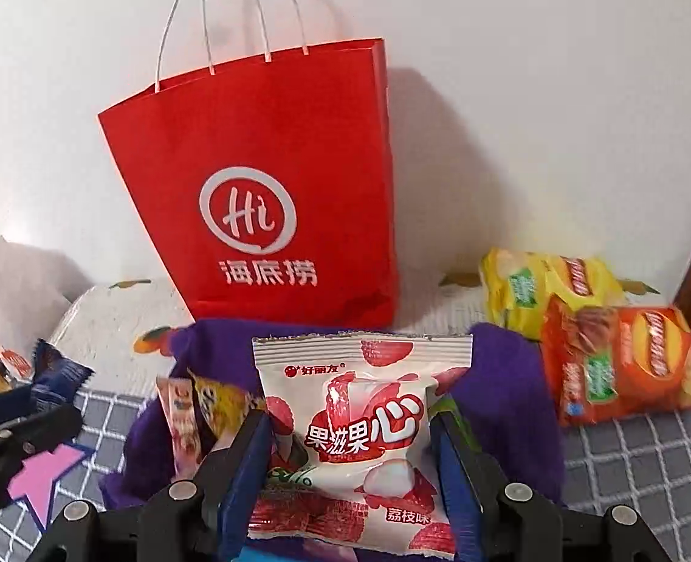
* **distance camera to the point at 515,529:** 2.3 inches.
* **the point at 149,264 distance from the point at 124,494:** 14.1 inches.
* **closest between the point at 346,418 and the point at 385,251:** The point at 346,418.
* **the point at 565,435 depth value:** 10.2 inches.
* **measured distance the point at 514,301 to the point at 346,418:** 11.1 inches.
